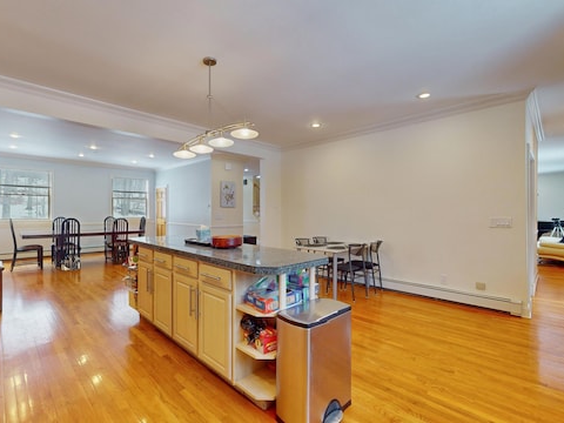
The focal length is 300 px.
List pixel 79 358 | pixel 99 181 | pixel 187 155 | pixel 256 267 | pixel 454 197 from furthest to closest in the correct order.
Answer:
pixel 99 181, pixel 454 197, pixel 187 155, pixel 79 358, pixel 256 267

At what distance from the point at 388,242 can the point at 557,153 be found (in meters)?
5.68

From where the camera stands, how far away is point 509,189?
3.65 m

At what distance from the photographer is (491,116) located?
3.76 metres

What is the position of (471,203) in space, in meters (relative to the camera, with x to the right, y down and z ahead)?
(2.41, -0.10, 3.93)

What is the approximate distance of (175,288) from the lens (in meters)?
2.53

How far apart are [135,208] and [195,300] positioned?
7.94m

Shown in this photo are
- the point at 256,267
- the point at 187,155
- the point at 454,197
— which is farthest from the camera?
the point at 454,197

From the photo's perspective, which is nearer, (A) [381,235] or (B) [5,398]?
(B) [5,398]

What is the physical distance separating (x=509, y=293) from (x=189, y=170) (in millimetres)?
6952

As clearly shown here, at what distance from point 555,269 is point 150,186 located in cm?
1052

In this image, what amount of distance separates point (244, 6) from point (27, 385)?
3.02m

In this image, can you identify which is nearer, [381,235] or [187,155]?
[187,155]

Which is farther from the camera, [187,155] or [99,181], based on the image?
[99,181]

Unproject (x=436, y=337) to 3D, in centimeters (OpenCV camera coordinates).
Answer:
(148, 122, 295)

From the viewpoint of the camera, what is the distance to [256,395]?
186cm

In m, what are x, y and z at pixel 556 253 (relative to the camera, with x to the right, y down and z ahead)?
(5.99, 0.91, 6.82)

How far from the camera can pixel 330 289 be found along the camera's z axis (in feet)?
15.3

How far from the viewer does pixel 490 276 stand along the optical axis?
3784 mm

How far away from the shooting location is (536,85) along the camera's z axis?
3325 millimetres

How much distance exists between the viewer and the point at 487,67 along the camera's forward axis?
2.92 metres

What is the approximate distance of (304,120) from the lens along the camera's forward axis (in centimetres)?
451

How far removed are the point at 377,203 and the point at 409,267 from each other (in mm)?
1064
